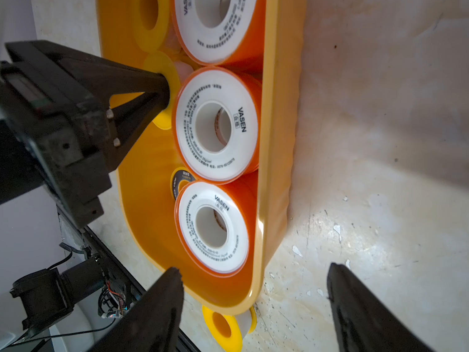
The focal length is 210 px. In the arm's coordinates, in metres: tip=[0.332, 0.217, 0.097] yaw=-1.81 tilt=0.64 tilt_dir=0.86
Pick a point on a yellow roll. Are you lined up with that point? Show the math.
Yellow roll: pixel (155, 37)
Going straight down, the gripper lands at: (318, 210)
Offset right in the picture ≈ -0.124 m
Offset up in the picture ≈ 0.126 m
Picture right, in the arm's axes = (cos(yaw), sin(yaw)) = (cos(-1.81), sin(-1.81)) = (-0.237, -0.972)
Picture up, in the arm's axes = (-sin(yaw), cos(yaw)) = (0.972, -0.237)
Move = offset right · picture right + offset up · picture up = -0.124 · (-0.237, -0.972) + 0.126 · (0.972, -0.237) = (0.152, 0.091) m
Target = tip + move = (0.332, 0.217) + (0.152, 0.091) = (0.484, 0.308) m
Distance to move = √(0.152² + 0.091²) = 0.177 m
Lined up (within 0.02 m)? 0.177 ≥ 0.02, so no
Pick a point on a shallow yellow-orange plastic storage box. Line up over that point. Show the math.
Shallow yellow-orange plastic storage box: pixel (228, 295)
Going straight down, the gripper lands at: (318, 210)
Offset right in the picture ≈ -0.043 m
Offset up in the picture ≈ -0.052 m
Picture right, in the arm's axes = (cos(yaw), sin(yaw)) = (cos(-1.81), sin(-1.81)) = (-0.237, -0.972)
Picture up, in the arm's axes = (-sin(yaw), cos(yaw)) = (0.972, -0.237)
Move = offset right · picture right + offset up · picture up = -0.043 · (-0.237, -0.972) + (-0.052) · (0.972, -0.237) = (-0.040, 0.054) m
Target = tip + move = (0.332, 0.217) + (-0.040, 0.054) = (0.292, 0.271) m
Distance to move = √((-0.040)² + 0.054²) = 0.067 m
Lined up before the move (within 0.02 m)? 0.067 ≥ 0.02, so no
